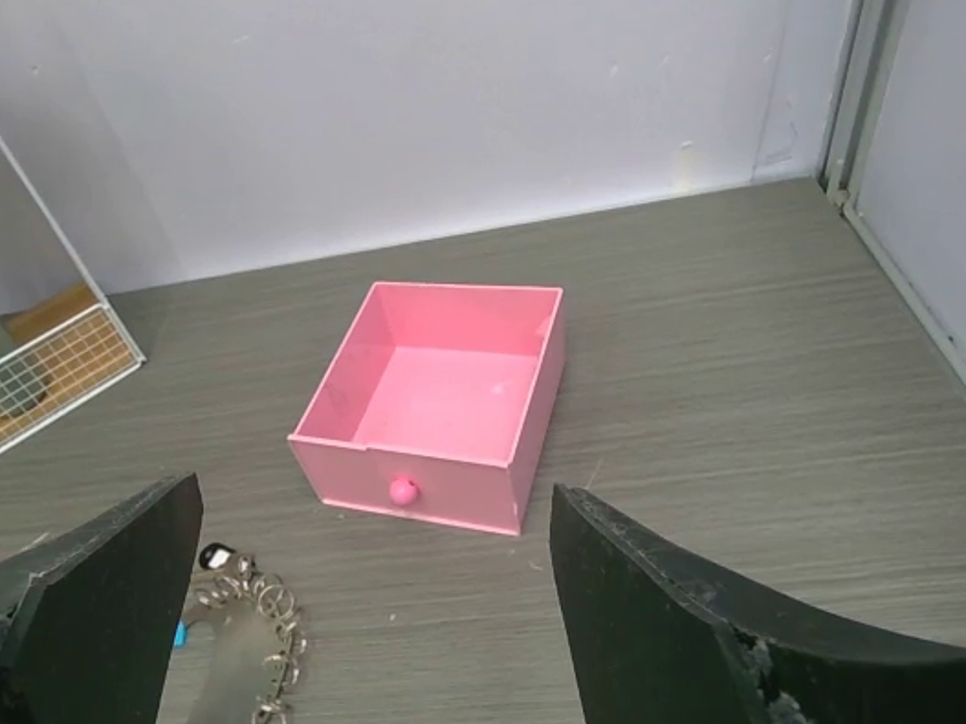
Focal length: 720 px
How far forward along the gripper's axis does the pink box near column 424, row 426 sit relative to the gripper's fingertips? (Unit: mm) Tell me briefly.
The pink box: 262 mm.
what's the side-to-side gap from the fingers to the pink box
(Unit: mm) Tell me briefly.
Maybe 32 mm right.
